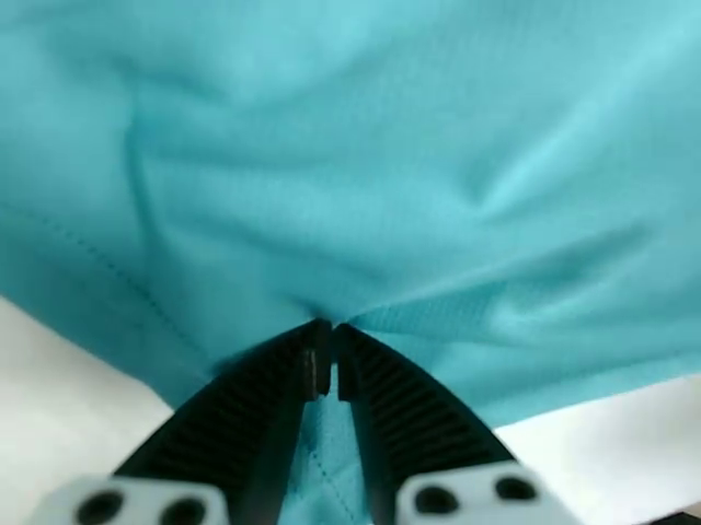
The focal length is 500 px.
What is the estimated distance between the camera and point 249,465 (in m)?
0.083

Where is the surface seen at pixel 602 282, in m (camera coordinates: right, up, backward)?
(0.069, -0.007, -0.131)

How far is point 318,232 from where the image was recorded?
11.8 cm

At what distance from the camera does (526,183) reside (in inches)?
4.61

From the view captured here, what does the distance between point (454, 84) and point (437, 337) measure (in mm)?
66

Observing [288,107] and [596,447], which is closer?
[288,107]

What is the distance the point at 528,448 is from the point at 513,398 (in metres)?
0.018

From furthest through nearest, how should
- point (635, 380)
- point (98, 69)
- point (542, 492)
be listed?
point (635, 380) > point (98, 69) > point (542, 492)

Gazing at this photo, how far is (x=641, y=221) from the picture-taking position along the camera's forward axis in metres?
0.125

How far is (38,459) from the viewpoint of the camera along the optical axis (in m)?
0.138

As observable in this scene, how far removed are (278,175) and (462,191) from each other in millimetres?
43

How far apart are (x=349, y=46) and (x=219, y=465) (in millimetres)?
82

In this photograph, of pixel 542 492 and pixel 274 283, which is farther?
pixel 274 283

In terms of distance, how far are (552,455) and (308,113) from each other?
0.125 metres

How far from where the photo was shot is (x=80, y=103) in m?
0.104

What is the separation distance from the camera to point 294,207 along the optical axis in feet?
0.377

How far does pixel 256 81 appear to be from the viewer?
10.2cm

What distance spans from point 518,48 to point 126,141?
0.086 m

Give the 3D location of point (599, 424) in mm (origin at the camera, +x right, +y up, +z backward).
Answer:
(76, -49, -145)

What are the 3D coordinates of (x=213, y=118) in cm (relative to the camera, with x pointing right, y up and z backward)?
(-2.7, 2.9, -10.6)

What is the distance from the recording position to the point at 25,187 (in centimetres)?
11.0

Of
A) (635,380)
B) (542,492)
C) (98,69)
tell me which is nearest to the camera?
(542,492)
